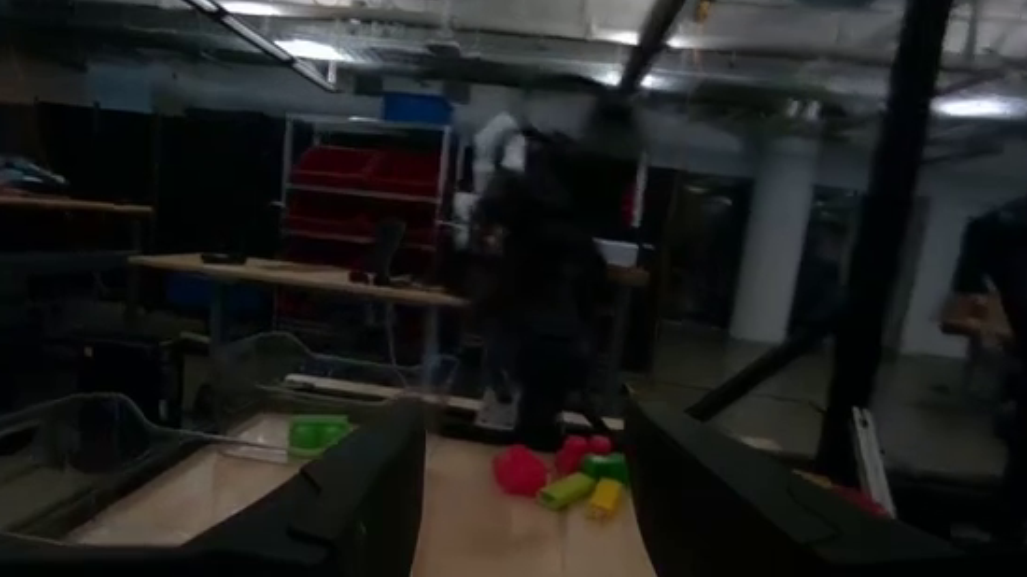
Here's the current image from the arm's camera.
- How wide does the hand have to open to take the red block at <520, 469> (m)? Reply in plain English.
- My estimate is 0.055 m.
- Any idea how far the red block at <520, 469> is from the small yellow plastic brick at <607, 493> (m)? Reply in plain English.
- Roughly 0.093 m.
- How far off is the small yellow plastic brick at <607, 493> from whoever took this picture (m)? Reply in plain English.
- The camera is 0.623 m from the small yellow plastic brick at <607, 493>.
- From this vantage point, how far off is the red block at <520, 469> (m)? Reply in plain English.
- 0.635 m.
